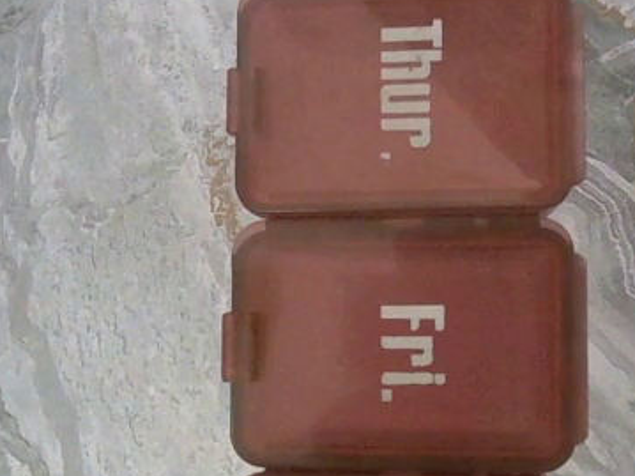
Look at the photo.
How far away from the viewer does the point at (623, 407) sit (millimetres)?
I'd estimate 153 mm.
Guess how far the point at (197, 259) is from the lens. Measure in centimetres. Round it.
Depth: 25 cm.
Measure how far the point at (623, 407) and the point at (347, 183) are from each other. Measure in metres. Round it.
roughly 0.11 m
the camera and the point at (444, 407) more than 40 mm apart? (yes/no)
Yes.
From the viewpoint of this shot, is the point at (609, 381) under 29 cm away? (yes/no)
Yes.
